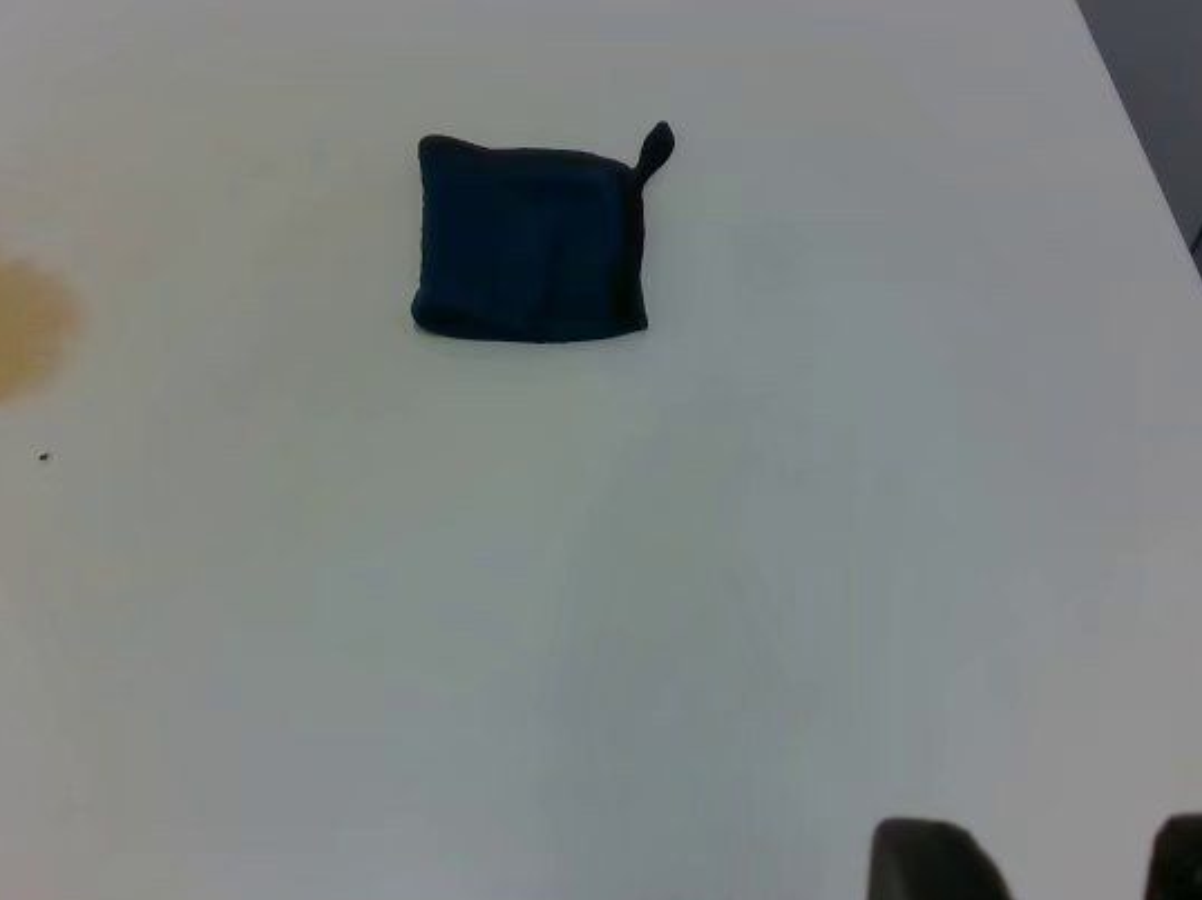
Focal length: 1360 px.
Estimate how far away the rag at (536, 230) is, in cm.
64.0
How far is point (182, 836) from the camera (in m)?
0.487
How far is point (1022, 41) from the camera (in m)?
0.715
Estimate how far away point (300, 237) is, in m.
0.644
